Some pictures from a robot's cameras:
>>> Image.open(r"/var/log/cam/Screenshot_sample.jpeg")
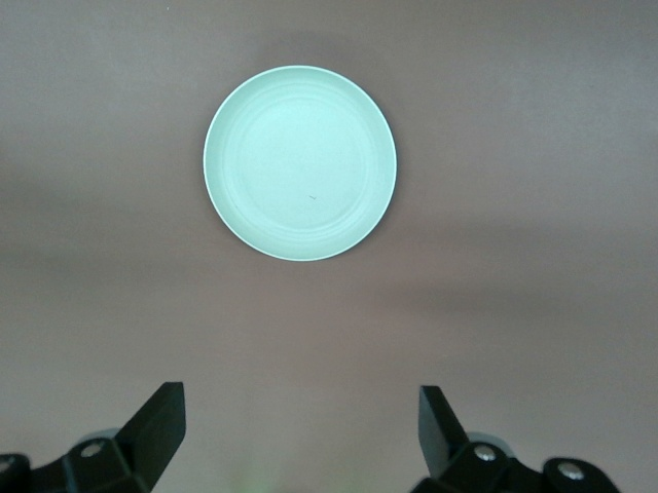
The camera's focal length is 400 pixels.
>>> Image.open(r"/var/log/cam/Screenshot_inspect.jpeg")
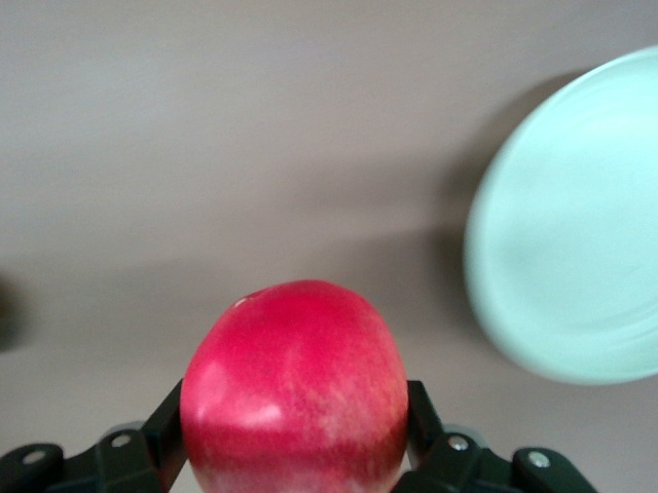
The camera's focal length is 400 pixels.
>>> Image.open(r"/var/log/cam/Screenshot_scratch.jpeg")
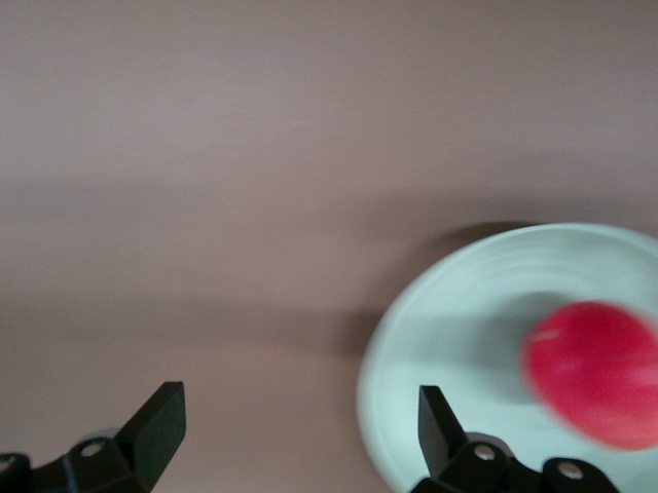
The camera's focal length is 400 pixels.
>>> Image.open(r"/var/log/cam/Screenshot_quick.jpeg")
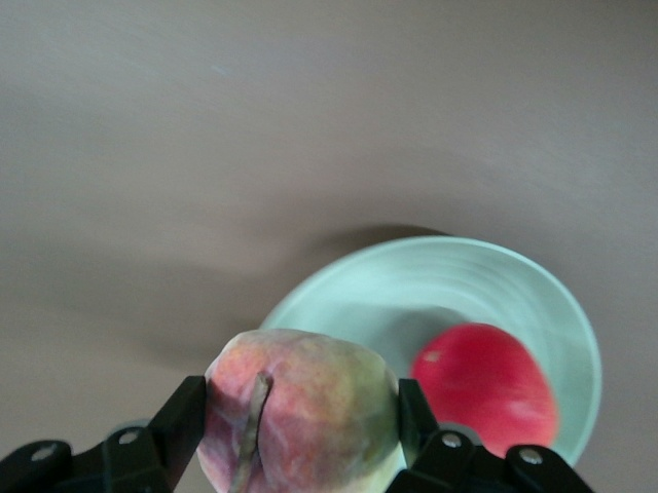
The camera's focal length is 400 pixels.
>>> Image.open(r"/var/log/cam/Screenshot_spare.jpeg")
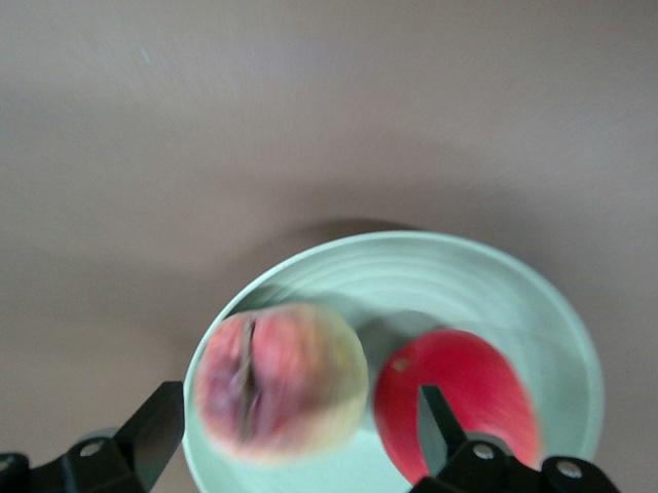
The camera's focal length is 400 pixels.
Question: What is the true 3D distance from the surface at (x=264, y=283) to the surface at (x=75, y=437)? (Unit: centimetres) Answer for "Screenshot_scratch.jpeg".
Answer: Just about 21.0 centimetres.

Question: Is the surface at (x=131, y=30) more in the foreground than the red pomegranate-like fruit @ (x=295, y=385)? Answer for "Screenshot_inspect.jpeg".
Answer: No

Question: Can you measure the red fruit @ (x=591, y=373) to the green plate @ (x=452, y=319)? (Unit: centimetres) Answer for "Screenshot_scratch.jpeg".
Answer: Somewhere around 8.3 centimetres.

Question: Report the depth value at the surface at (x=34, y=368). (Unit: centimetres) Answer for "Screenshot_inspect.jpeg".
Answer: 31.1 centimetres or so.

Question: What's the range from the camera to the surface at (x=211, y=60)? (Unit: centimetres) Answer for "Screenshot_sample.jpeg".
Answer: 46.0 centimetres, roughly.

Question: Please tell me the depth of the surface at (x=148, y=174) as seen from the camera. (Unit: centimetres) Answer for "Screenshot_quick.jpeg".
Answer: Approximately 22.9 centimetres.

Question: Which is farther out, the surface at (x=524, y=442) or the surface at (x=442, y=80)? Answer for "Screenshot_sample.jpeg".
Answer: the surface at (x=524, y=442)

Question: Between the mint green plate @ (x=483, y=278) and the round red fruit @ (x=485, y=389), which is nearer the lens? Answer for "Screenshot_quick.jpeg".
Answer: The round red fruit.

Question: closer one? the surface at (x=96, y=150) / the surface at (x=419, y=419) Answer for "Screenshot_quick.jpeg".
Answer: Should be the surface at (x=419, y=419).

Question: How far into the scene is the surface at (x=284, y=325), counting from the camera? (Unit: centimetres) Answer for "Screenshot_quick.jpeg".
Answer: Close to 23.7 centimetres.

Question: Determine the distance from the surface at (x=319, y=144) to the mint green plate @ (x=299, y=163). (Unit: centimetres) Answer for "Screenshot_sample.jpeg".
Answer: It's about 3.3 centimetres.

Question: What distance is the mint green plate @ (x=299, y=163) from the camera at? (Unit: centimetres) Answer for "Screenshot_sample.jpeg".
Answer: About 48.6 centimetres.

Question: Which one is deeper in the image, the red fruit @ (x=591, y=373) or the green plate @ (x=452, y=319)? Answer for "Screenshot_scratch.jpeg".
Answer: the green plate

